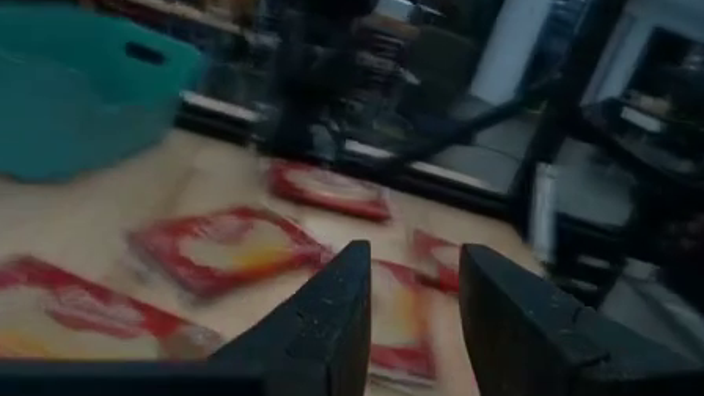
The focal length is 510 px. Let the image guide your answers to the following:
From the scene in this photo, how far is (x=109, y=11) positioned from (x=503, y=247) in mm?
2599

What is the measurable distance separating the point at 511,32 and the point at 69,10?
12.577ft

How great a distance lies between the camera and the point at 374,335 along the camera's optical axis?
0.410 m

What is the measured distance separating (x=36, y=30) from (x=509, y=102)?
616 millimetres

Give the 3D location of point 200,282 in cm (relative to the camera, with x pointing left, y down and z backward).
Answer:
(11.7, 6.5, -40.3)

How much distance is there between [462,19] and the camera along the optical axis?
3.846 m

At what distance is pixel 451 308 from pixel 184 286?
259 millimetres

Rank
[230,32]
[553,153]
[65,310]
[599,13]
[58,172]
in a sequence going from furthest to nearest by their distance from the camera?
[230,32] → [553,153] → [599,13] → [58,172] → [65,310]

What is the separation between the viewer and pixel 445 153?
2.589 feet

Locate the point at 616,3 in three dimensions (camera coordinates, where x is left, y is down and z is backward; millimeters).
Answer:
(-361, -265, -666)

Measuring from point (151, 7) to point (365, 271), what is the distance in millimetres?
2791

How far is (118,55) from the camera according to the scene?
26.37 inches

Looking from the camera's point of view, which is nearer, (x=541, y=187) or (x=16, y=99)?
(x=16, y=99)

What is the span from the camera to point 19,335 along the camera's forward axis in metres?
0.298

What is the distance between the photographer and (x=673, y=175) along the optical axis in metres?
0.819

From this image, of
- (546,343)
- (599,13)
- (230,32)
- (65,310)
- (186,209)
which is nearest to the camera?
(546,343)

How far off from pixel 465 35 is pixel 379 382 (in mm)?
3885

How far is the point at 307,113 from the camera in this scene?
726 mm

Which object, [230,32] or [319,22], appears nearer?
[319,22]

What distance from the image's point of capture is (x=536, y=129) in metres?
0.748

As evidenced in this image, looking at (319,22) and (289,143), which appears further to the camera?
(289,143)

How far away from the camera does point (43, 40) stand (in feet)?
1.988

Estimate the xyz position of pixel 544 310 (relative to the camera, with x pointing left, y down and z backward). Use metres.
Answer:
(-0.028, 0.016, -0.073)
